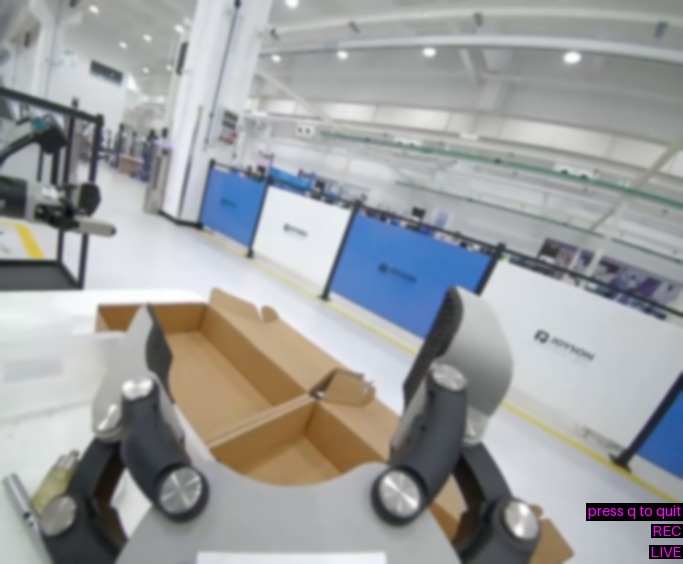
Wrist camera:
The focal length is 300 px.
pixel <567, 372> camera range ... 2.45m.
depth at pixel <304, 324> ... 2.56m.
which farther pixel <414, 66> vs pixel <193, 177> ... Pixel <414, 66>.
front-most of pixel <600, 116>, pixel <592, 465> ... Pixel <592, 465>.
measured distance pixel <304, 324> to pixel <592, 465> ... 2.28m.
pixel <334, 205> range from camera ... 3.38m.
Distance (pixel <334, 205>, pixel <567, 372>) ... 2.59m.
